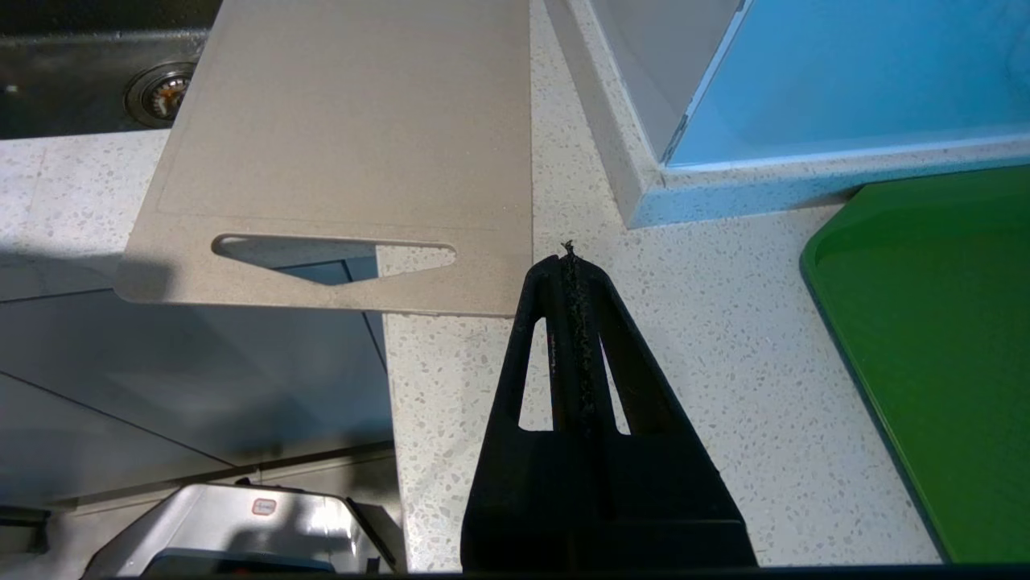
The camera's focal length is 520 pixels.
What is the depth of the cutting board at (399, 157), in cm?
36.1
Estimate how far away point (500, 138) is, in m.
0.39
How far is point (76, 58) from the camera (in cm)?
68.0
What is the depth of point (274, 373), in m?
0.60
